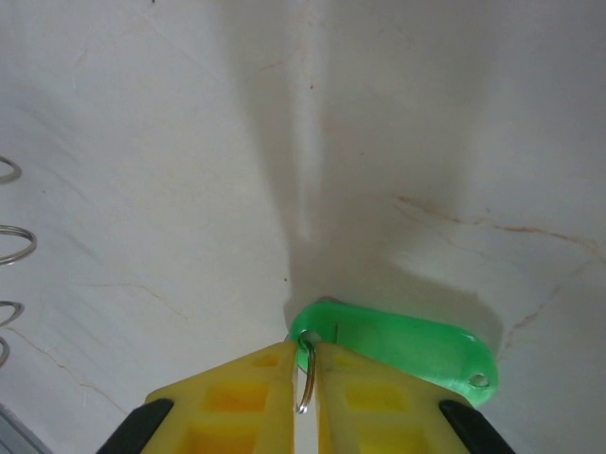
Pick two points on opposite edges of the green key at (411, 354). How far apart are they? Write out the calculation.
Actual span ~ 5.0 cm
Opposite edges: (289, 330), (497, 372)
Span in pixels = sqrt((497 - 289)**2 + (372 - 330)**2) = 212 px
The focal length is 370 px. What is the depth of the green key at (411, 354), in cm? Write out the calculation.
Depth = focal length * actual span / span in pixels = 370 * 5.0 / 212 = 8.7 cm
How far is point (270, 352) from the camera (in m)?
0.08
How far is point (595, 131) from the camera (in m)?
0.06
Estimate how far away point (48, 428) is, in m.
0.19
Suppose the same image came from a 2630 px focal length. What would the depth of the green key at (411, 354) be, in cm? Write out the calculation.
Depth = focal length * actual span / span in pixels = 2630 * 5.0 / 212 = 62.0 cm
